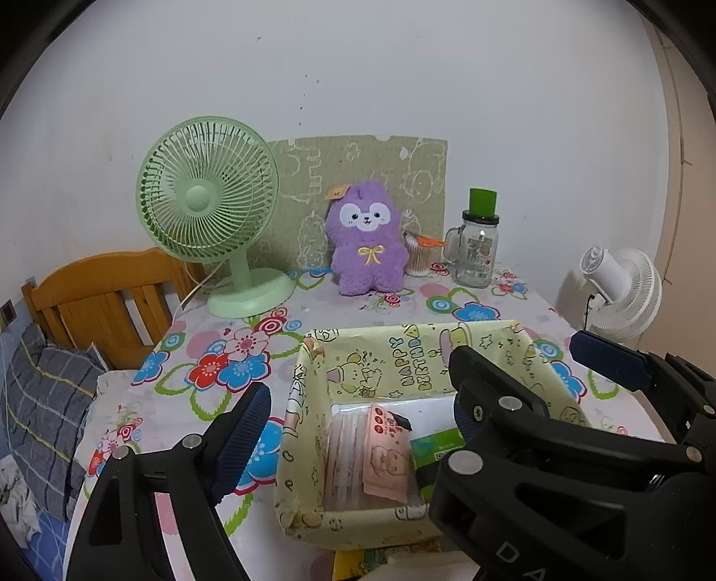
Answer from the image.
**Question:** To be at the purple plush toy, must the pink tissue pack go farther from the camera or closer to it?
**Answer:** farther

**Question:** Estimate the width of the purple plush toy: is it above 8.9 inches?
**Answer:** nope

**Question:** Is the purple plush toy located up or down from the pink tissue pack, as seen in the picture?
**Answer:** up

